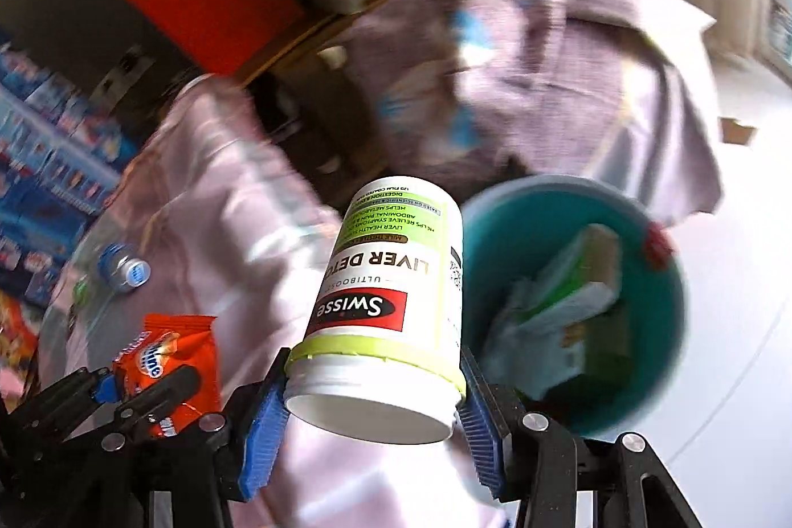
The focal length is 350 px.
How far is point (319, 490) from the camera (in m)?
0.19
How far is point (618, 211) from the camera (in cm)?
24.4
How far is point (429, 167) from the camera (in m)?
0.31
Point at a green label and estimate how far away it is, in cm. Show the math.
Location: (384, 215)
Edge pixels: (344, 221), (443, 216)
Apparent span = sqrt((443 - 344)**2 + (221 - 216)**2) = 99 px
Actual span ~ 3.6 cm
Depth = focal length * actual span / apparent span = 350 * 3.6 / 99 = 12.7 cm
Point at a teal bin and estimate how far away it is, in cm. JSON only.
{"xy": [520, 223], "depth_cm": 32.6}
